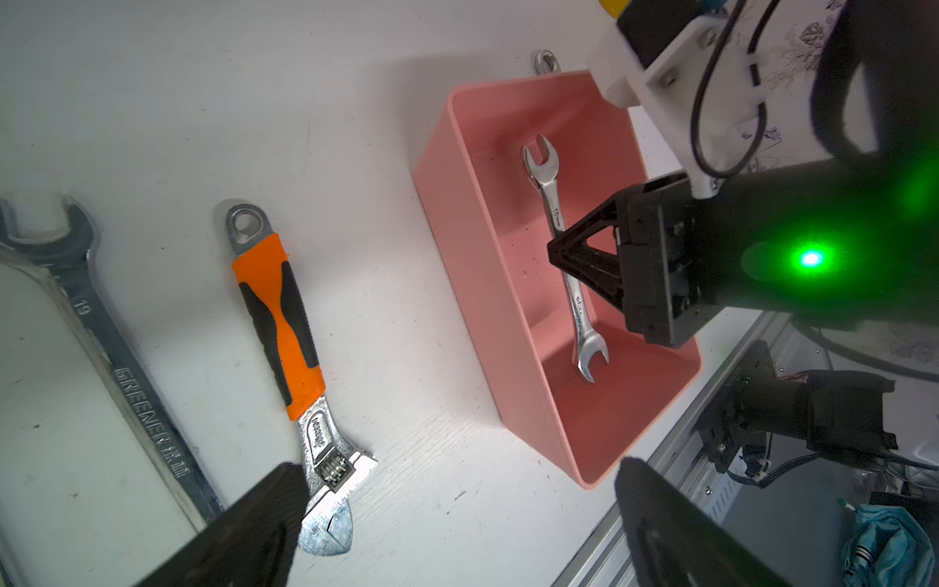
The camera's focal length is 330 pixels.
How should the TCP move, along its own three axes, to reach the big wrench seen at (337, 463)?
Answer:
7.7 centimetres left, 9.0 centimetres down and 7.2 centimetres forward
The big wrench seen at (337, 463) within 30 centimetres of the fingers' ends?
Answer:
yes
